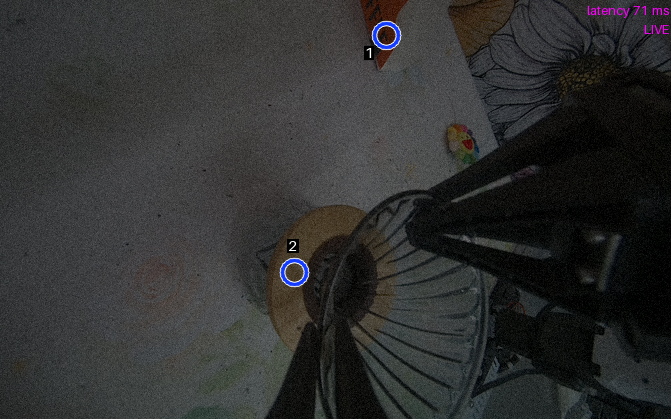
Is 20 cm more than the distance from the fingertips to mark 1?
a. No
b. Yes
a.

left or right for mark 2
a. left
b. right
a.

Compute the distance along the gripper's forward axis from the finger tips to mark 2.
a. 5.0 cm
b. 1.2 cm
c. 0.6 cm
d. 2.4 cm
a.

